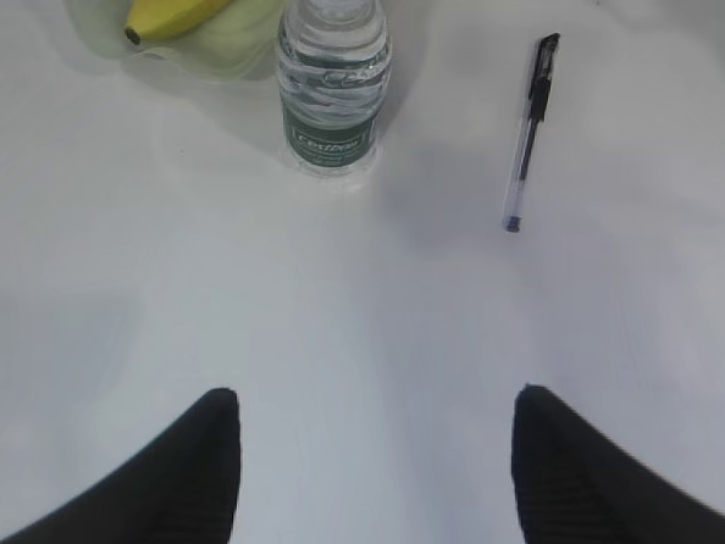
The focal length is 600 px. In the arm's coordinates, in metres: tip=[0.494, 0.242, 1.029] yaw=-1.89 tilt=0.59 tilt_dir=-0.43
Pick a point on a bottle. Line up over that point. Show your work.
Bottle: at (335, 42)
Spot straight below the gripper: (339, 415)
Offset right in the image ≈ -0.010 m
Offset up in the image ≈ 0.165 m
Image right, in the arm's axes = (cos(yaw), sin(yaw)) = (cos(-1.89), sin(-1.89)) = (-0.314, -0.949)
Image up, in the arm's axes = (-sin(yaw), cos(yaw)) = (0.949, -0.314)
Move = offset right × image right + offset up × image up = -0.010 × (-0.314, -0.949) + 0.165 × (0.949, -0.314) = (0.160, -0.042) m
Target = tip + move = (0.494, 0.242) + (0.160, -0.042) = (0.654, 0.200) m
Distance to move = √(0.160² + (-0.042)²) = 0.165 m
Lined up before the move (within 0.02 m)? 0.165 ≥ 0.02, so no
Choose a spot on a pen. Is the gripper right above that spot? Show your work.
Pen: at (546, 48)
Spot straight below the gripper: (339, 415)
Offset right in the image ≈ 0.140 m
Offset up in the image ≈ 0.256 m
Image right, in the arm's axes = (cos(yaw), sin(yaw)) = (cos(-1.89), sin(-1.89)) = (-0.314, -0.949)
Image up, in the arm's axes = (-sin(yaw), cos(yaw)) = (0.949, -0.314)
Move = offset right × image right + offset up × image up = 0.140 × (-0.314, -0.949) + 0.256 × (0.949, -0.314) = (0.199, -0.213) m
Target = tip + move = (0.494, 0.242) + (0.199, -0.213) = (0.693, 0.029) m
Distance to move = √(0.199² + (-0.213)²) = 0.291 m
Lined up (within 0.02 m)? 0.291 ≥ 0.02, so no
